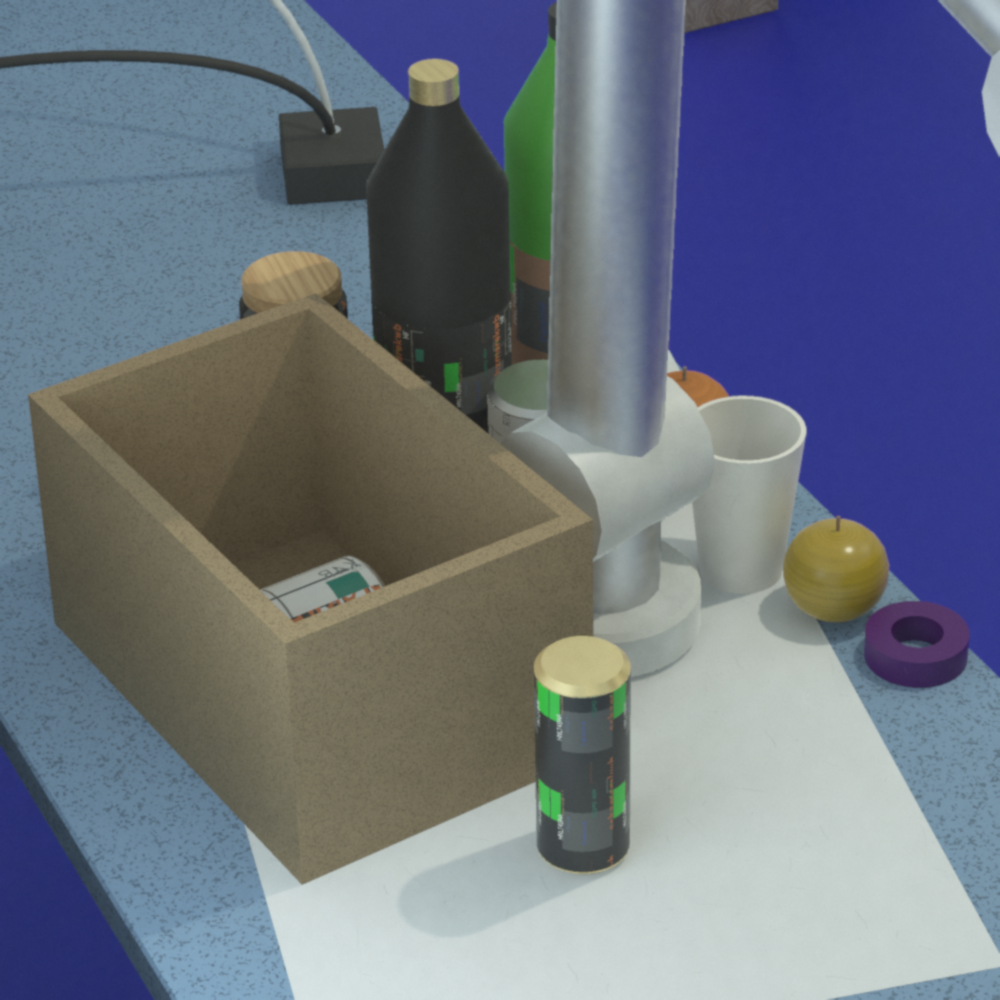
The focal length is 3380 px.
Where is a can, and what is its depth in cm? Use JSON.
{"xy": [582, 754], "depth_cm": 184.5}
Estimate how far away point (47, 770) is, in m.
1.99
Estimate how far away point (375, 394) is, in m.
2.04
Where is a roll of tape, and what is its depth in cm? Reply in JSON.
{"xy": [916, 660], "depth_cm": 202.6}
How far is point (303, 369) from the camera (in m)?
2.10
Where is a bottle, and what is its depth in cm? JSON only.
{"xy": [441, 246], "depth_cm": 205.4}
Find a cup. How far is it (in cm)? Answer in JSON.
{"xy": [748, 492], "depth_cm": 206.1}
